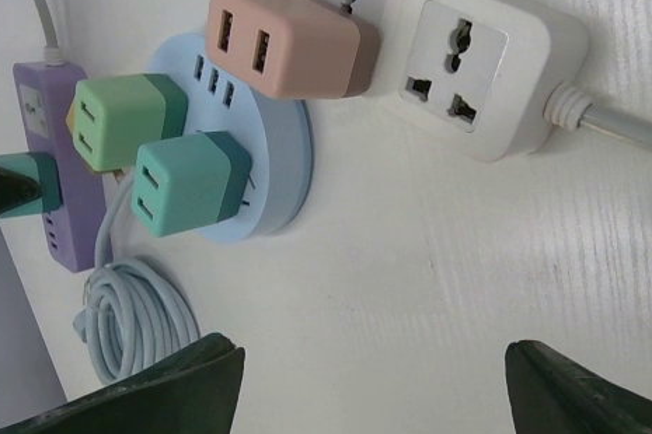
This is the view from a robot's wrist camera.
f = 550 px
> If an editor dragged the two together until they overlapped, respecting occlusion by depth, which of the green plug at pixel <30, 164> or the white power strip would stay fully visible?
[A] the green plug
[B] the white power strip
B
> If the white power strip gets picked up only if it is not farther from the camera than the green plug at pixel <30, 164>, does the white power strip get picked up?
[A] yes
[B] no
A
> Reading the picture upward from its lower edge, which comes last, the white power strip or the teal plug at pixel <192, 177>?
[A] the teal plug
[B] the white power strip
B
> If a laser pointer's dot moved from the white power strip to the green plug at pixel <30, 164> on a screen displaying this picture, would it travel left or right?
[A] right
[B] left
B
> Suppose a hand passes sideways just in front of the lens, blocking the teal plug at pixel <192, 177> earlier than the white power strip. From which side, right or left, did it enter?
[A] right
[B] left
B
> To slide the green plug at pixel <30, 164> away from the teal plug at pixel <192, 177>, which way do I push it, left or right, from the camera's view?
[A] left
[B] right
A
